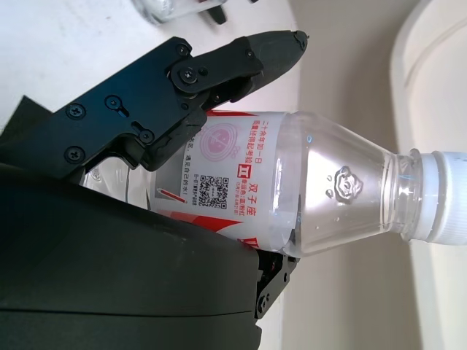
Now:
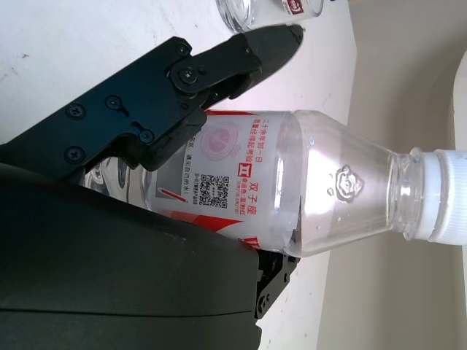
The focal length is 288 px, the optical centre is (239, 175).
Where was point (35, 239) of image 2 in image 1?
on the gripper
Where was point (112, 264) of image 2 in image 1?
on the gripper
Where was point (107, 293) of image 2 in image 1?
on the gripper
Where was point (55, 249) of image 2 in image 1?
on the gripper
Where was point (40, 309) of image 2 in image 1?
on the gripper
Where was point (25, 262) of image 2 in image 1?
on the gripper
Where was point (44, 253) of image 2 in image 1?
on the gripper
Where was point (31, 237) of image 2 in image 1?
on the gripper
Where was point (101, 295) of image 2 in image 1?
on the gripper
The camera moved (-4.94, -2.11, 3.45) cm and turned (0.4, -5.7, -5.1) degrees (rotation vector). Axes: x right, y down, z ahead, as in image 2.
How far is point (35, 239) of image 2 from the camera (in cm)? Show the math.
In image 1: it moves with the camera, so can't triangulate
Depth by eye ≈ 4.7 cm
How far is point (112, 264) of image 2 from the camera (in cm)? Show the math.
In image 1: it moves with the camera, so can't triangulate
Depth by eye ≈ 5.6 cm
